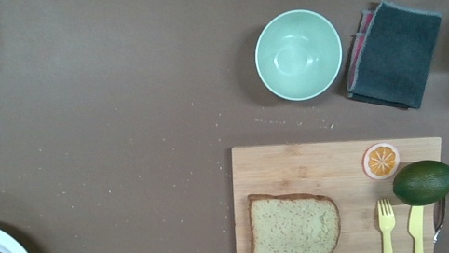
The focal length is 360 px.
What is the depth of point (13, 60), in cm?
54.1
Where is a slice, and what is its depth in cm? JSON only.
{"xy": [294, 228], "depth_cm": 56.4}
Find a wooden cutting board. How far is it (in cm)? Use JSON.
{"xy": [319, 169], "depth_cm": 56.4}
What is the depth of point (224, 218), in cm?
59.3
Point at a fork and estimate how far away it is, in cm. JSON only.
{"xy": [384, 206], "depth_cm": 57.0}
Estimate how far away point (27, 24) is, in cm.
53.2
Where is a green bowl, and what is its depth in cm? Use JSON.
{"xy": [299, 46], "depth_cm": 52.5}
